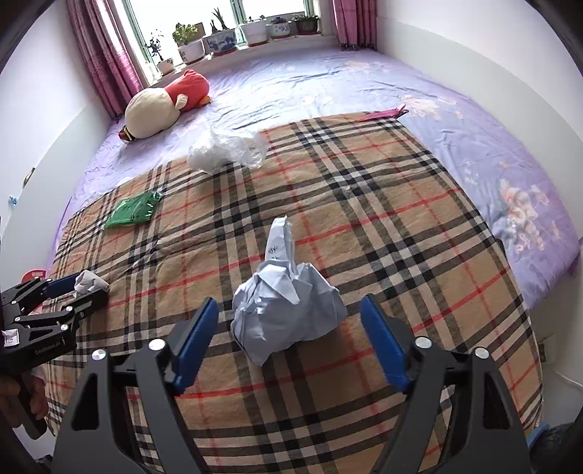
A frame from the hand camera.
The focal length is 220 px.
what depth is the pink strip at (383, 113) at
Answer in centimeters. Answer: 25.1 cm.
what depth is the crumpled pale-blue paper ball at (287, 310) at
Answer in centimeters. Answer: 10.3 cm.
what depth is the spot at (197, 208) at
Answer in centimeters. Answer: 20.1 cm.
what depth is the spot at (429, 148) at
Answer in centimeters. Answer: 56.9 cm.
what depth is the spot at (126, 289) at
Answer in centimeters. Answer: 16.2 cm.
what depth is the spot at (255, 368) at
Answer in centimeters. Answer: 11.9 cm.
